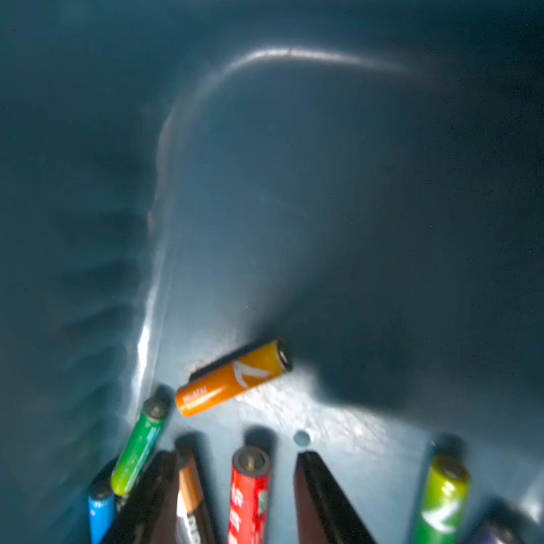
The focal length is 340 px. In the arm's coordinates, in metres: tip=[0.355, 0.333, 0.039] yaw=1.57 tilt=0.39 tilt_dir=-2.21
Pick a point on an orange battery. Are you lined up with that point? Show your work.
Orange battery: pixel (263, 363)
Spot straight below the gripper: (253, 412)
Error right in the image ≈ 0.005 m
Error up in the image ≈ 0.022 m
Image right, in the arm's axes = (cos(yaw), sin(yaw)) = (cos(1.57), sin(1.57)) = (0.001, 1.000)
Image up, in the arm's axes = (-sin(yaw), cos(yaw)) = (-1.000, 0.001)
Move = error right × image right + error up × image up = 0.005 × (0.001, 1.000) + 0.022 × (-1.000, 0.001) = (-0.022, 0.005) m
Target = tip + move = (0.355, 0.333) + (-0.022, 0.005) = (0.333, 0.338) m
Distance to move = √((-0.022)² + 0.005²) = 0.023 m
Lined up (within 0.02 m)? 0.023 ≥ 0.02, so no
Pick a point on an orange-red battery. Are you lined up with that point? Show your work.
Orange-red battery: pixel (252, 464)
Spot straight below the gripper: (253, 412)
Error right in the image ≈ 0.002 m
Error up in the image ≈ -0.015 m
Image right, in the arm's axes = (cos(yaw), sin(yaw)) = (cos(1.57), sin(1.57)) = (0.001, 1.000)
Image up, in the arm's axes = (-sin(yaw), cos(yaw)) = (-1.000, 0.001)
Move = error right × image right + error up × image up = 0.002 × (0.001, 1.000) + (-0.015) × (-1.000, 0.001) = (0.015, 0.002) m
Target = tip + move = (0.355, 0.333) + (0.015, 0.002) = (0.370, 0.335) m
Distance to move = √(0.015² + 0.002²) = 0.015 m
Lined up (within 0.02 m)? 0.015 < 0.02, so yes
